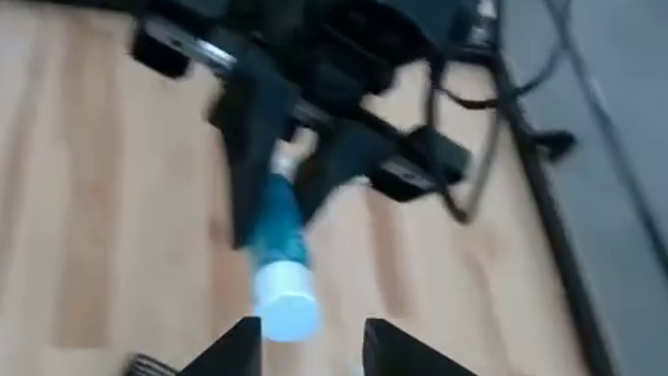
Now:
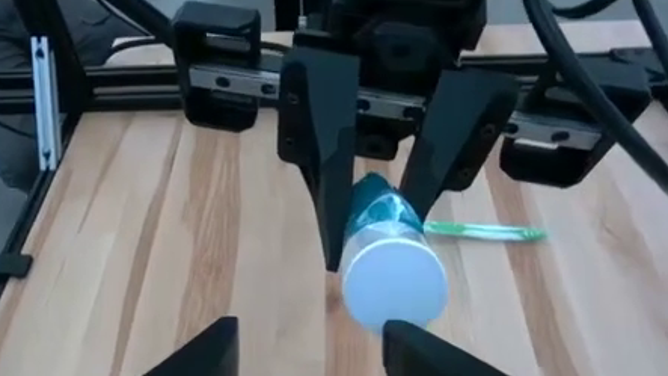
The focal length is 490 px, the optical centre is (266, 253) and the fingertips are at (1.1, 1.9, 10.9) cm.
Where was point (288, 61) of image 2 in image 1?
[244, 69]
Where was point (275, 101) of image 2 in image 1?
[216, 74]
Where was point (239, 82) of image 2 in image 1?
[191, 49]
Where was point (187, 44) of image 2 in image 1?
[154, 2]
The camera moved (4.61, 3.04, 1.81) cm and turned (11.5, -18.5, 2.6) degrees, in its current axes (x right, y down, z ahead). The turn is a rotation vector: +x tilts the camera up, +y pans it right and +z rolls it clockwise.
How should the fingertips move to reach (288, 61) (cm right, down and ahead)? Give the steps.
Match in image 1: (244, 69)
Lens distortion: small
With the camera's turn undone = (244, 69) rotated by (-11.5, 18.5, -2.6) degrees = (397, 169)
Parallax in x = 397 − 288 = 109 px
Pixels from centre = 397 − 266 = 131 px
Depth = (focal length × move right − pixels from centre × move ahead) / parallax = (490 × 4.61 − 131 × 1.81) / 109 = (2258.9 − 237.11) / 109 = 2021.79 / 109 = 18.5 cm
Right of the camera = (x − centre x) × depth / focal length = (288 − 266) × 18.5 / 490 = 0.8 cm
Down from the camera = (y − centre y) × depth / focal length = (61 − 253) × 18.5 / 490 = -7.2 cm
From the fingertips = (right, down, depth) − fingertips = (0.8, -7.2, 18.5) − (1.1, 1.9, 10.9) = (-0.3, -9.1, 7.6) cm
Between the fingers? no
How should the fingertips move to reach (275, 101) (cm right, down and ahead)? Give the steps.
Match in image 1: (216, 74)
Lens distortion: small
With the camera's turn undone = (216, 74) rotated by (-11.5, 18.5, -2.6) degrees = (369, 177)
Parallax in x = 369 − 275 = 94 px
Pixels from centre = 369 − 266 = 103 px
Depth = (focal length × move right − pixels from centre × move ahead) / parallax = (490 × 4.61 − 103 × 1.81) / 94 = (2258.9 − 186.43) / 94 = 2072.47 / 94 = 22.0 cm
Right of the camera = (x − centre x) × depth / focal length = (275 − 266) × 22.0 / 490 = 0.4 cm
Down from the camera = (y − centre y) × depth / focal length = (101 − 253) × 22.0 / 490 = -6.8 cm
From the fingertips = (right, down, depth) − fingertips = (0.4, -6.8, 22.0) − (1.1, 1.9, 10.9) = (-0.7, -8.7, 11.1) cm
Between the fingers? no
